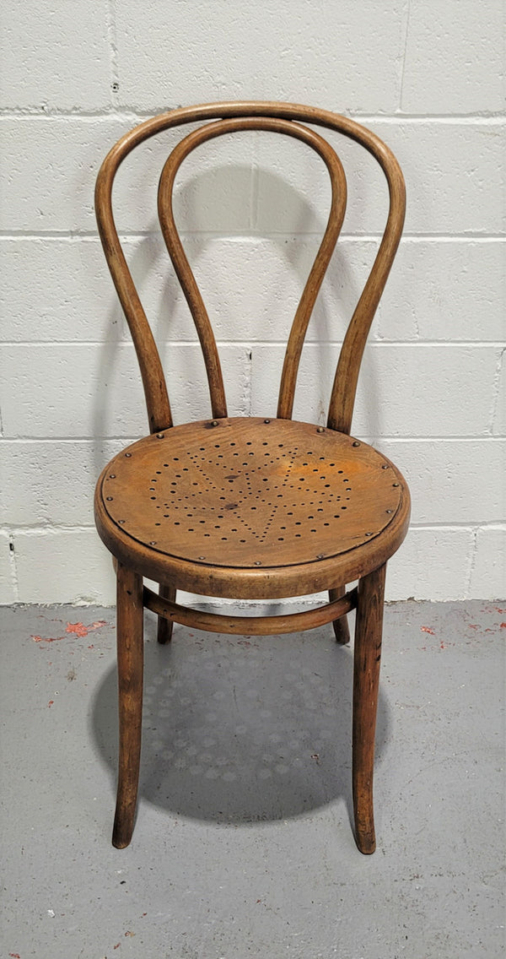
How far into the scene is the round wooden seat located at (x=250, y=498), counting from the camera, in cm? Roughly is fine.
165
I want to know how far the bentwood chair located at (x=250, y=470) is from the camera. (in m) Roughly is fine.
1.72
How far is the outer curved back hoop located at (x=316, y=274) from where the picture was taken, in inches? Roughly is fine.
71
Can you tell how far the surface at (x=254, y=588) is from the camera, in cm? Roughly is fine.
149
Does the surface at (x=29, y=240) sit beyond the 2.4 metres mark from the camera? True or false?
False.
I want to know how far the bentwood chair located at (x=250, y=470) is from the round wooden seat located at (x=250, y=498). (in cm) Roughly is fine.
8
